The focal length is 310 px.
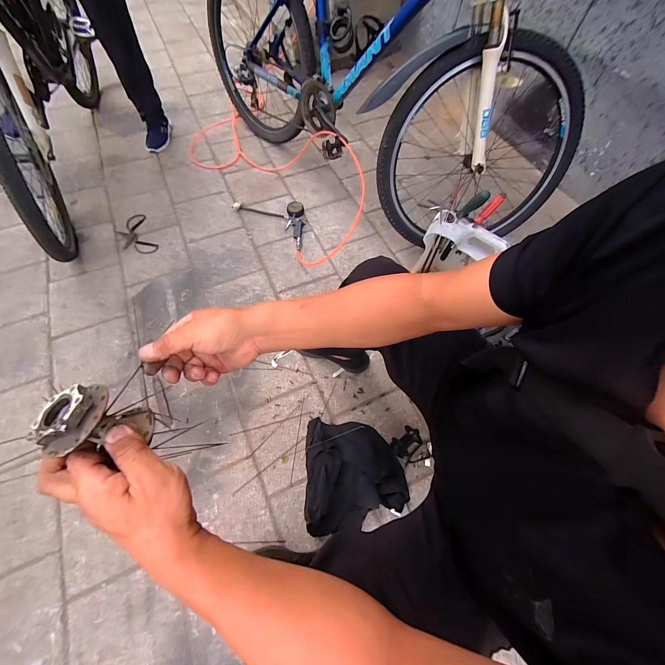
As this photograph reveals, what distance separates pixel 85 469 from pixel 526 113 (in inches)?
71.51

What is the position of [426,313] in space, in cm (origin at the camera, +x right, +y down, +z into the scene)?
(12.3, -2.5, 39.7)

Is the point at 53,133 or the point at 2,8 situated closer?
the point at 2,8

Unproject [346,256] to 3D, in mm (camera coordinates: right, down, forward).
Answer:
(55, -302, 1210)

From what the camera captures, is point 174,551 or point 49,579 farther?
point 49,579

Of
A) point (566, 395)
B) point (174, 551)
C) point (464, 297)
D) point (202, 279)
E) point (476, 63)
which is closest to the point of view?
point (566, 395)

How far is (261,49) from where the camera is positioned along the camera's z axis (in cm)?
117.1

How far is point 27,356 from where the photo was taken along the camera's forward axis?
0.972 m

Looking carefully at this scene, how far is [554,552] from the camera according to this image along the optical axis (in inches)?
7.83

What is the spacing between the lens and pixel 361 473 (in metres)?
0.788

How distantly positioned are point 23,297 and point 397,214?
1343mm

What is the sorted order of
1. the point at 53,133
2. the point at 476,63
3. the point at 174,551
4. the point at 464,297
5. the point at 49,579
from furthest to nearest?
the point at 53,133 → the point at 476,63 → the point at 49,579 → the point at 464,297 → the point at 174,551

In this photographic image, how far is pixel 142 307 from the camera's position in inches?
42.32

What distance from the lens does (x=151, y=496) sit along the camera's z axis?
0.263m

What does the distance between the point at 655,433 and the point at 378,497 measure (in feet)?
2.367

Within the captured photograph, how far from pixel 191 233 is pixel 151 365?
103.1cm

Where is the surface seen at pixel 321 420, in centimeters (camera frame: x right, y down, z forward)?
(-3.2, 26.6, 93.0)

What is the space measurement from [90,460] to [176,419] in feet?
2.307

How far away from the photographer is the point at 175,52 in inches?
70.64

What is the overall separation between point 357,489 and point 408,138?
41.59 inches

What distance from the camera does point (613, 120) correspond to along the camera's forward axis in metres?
1.145

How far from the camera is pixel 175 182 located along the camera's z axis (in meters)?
1.377

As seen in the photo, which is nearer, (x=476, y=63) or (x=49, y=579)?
(x=49, y=579)
